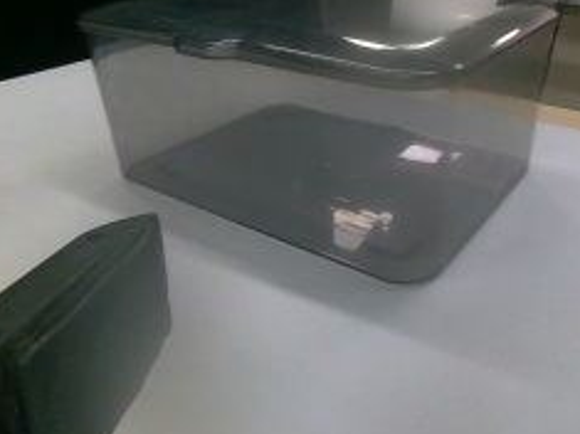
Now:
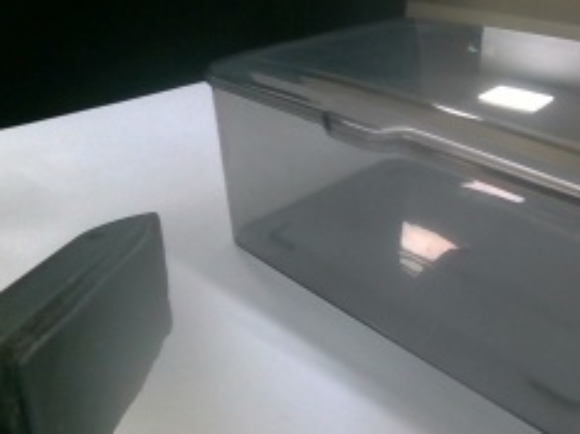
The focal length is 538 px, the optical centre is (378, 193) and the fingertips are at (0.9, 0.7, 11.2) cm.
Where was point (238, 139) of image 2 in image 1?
[113, 77]
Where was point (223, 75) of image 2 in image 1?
[92, 19]
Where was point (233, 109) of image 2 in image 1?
[105, 49]
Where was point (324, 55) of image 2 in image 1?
[185, 0]
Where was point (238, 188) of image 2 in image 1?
[119, 124]
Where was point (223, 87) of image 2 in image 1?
[91, 29]
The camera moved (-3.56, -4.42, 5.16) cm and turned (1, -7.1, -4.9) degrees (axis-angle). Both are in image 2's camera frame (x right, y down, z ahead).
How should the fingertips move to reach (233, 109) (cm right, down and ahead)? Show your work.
In image 1: (105, 49)
Lens distortion: small
With the camera's turn undone = (105, 49) rotated by (-1, 7.1, 4.9) degrees = (197, 47)
Disparity in y = 47 − 109 = -62 px
Pixels from centre = 47 − 193 = -146 px
Depth = (focal length × move down − pixels from centre × move ahead) ÷ disparity = (538 × (-4.42) − (-146) × 5.16) ÷ (-62) = (-2377.96 − (-753.36)) ÷ (-62) = -1624.6 ÷ (-62) = 26.2 cm
Right of the camera = (x − centre x) × depth ÷ focal length = (233 − 378) × 26.2 ÷ 538 = -7.1 cm
Down from the camera = (y − centre y) × depth ÷ focal length = (109 − 193) × 26.2 ÷ 538 = -4.1 cm
From the fingertips = (right, down, depth) − fingertips = (-7.1, -4.1, 26.2) − (0.9, 0.7, 11.2) = (-8.0, -4.8, 15.0) cm
Is that point where the fingertips would close? no
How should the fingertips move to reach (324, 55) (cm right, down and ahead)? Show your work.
In image 1: (185, 0)
Lens distortion: small
With the camera's turn undone = (185, 0) rotated by (-1, 7.1, 4.9) degrees = (274, 4)
Disparity in y = 4 − 55 = -51 px
Pixels from centre = 4 − 193 = -189 px
Depth = (focal length × move down − pixels from centre × move ahead) ÷ disparity = (538 × (-4.42) − (-189) × 5.16) ÷ (-51) = (-2377.96 − (-975.24)) ÷ (-51) = -1402.72 ÷ (-51) = 27.5 cm
Right of the camera = (x − centre x) × depth ÷ focal length = (324 − 378) × 27.5 ÷ 538 = -2.8 cm
Down from the camera = (y − centre y) × depth ÷ focal length = (55 − 193) × 27.5 ÷ 538 = -7.1 cm
From the fingertips = (right, down, depth) − fingertips = (-2.8, -7.1, 27.5) − (0.9, 0.7, 11.2) = (-3.7, -7.8, 16.3) cm
Is that point where the fingertips would close? no
